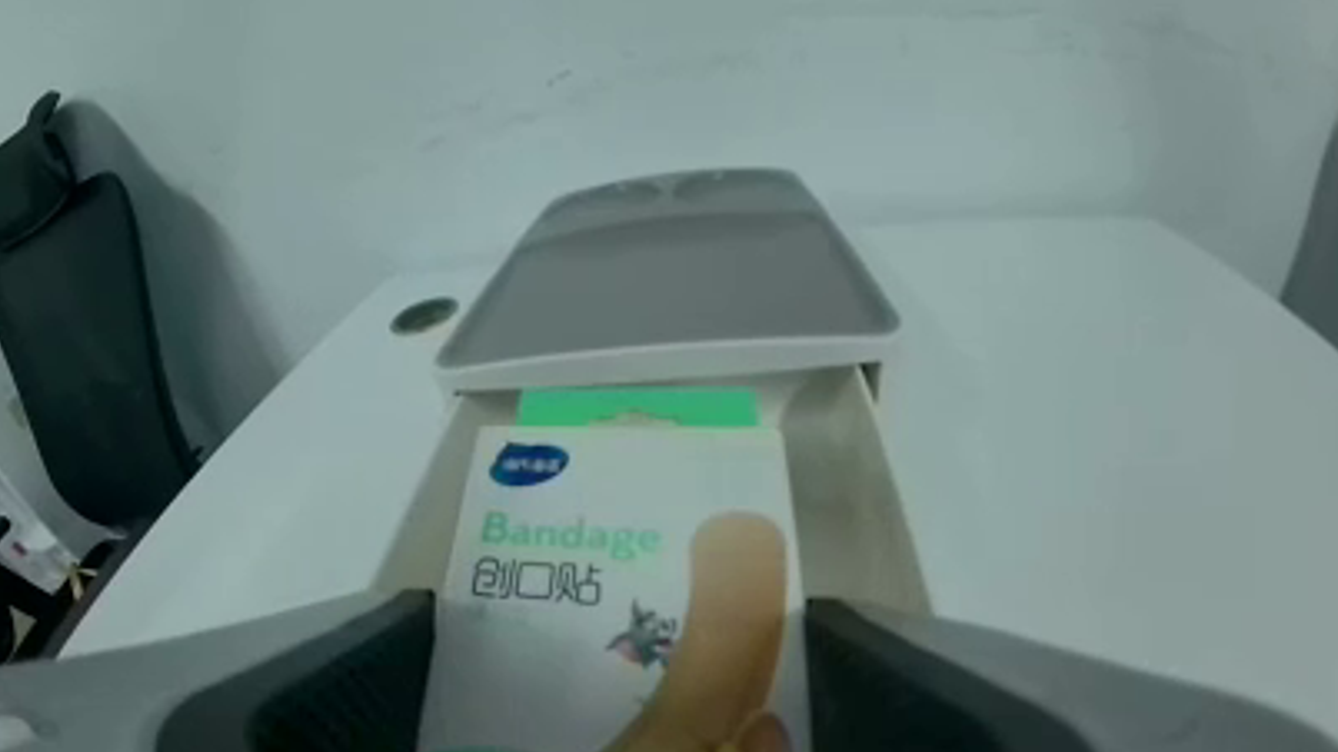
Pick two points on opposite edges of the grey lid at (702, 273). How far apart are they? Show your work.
Physical size ≈ 20.1 cm
Opposite edges: (485, 289), (860, 262)
Size in the image = √((860 - 485)² + (289 - 262)²) = 376 px
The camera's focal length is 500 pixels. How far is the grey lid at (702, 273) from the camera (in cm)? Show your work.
Depth = focal length · physical size / size in the image = 500 · 20.1 / 376 = 26.7 cm
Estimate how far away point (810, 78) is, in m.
0.43
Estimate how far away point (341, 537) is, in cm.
25.5
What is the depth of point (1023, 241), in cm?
39.9
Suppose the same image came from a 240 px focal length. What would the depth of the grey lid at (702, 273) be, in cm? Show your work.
Depth = focal length · physical size / size in the image = 240 · 20.1 / 376 = 12.8 cm
